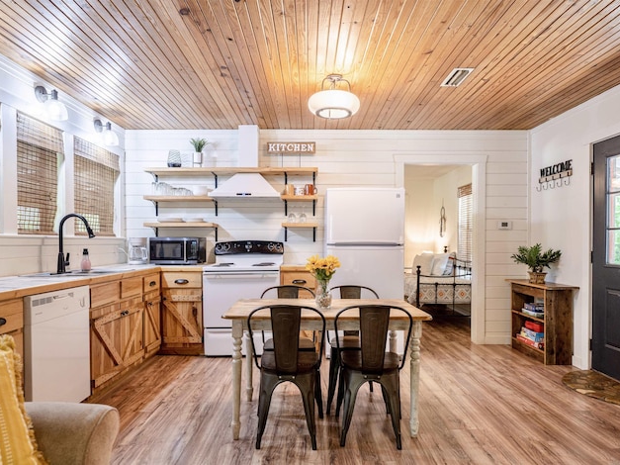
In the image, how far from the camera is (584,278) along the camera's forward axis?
3.31 m

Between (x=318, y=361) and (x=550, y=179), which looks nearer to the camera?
(x=318, y=361)

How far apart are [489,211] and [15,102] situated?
15.4ft

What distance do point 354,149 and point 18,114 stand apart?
3.17 metres

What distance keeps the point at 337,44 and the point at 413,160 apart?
2.22m

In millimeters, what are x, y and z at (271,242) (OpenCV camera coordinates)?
(-456, 122, 4093)

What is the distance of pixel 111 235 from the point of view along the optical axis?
4.00m

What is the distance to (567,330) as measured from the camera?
344 cm

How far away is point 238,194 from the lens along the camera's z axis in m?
3.82

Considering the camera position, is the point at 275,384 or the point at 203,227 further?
the point at 203,227

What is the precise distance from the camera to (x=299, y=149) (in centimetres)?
408

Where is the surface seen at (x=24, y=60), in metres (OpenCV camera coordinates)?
(-2.10, -1.26, 2.56)

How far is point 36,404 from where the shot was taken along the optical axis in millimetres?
1182

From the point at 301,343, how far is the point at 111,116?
317 centimetres

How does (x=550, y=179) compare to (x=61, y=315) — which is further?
(x=550, y=179)

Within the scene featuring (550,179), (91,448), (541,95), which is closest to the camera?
(91,448)

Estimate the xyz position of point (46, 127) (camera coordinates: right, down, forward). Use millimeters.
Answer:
(-2230, -893, 2949)

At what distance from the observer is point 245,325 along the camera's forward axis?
7.11 ft

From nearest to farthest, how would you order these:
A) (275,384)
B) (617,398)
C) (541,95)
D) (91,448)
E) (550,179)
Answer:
(91,448) → (275,384) → (617,398) → (541,95) → (550,179)

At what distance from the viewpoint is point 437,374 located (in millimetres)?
3193

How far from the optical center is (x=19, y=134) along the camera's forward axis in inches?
105

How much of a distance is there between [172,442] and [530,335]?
11.6 feet

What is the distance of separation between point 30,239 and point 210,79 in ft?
6.27
